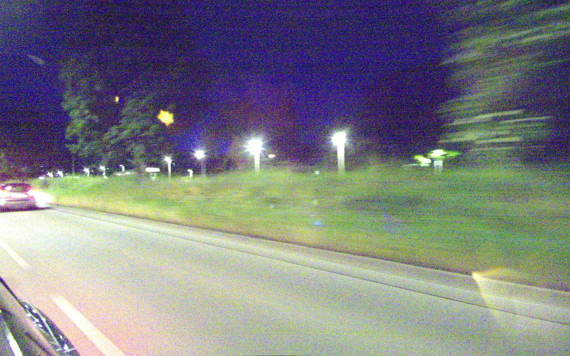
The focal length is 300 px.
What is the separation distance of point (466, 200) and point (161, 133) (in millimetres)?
13403

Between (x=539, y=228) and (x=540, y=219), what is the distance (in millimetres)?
185

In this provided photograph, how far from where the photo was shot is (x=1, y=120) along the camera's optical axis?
38.7 metres

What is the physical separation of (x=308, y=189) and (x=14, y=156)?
44.1m

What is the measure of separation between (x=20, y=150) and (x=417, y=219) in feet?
154

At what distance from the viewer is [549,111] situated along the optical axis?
5448mm

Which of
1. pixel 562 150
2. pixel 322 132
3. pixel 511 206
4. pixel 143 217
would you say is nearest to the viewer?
pixel 511 206

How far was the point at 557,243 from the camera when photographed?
379 cm

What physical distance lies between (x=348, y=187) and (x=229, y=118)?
30281mm

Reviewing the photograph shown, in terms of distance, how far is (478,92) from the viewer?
20.3 feet

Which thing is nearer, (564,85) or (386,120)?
(564,85)

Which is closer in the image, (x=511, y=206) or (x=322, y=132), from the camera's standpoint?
(x=511, y=206)

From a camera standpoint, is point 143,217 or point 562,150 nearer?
point 143,217

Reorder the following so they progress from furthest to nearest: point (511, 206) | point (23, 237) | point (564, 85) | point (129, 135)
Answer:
point (129, 135) → point (23, 237) → point (564, 85) → point (511, 206)

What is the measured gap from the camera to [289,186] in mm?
9414

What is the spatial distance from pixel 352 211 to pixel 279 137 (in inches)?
1239

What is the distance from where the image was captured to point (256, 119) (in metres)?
34.2

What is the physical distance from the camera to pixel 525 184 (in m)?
5.70

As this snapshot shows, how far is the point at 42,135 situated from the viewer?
132 ft

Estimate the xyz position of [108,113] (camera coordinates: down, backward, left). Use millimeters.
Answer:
(-3939, -18850, 10963)

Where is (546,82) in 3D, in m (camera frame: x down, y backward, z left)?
(-1.71, -5.51, -4.95)

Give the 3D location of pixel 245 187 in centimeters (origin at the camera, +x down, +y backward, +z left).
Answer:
(34, -1042, 123)

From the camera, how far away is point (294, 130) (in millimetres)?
36607
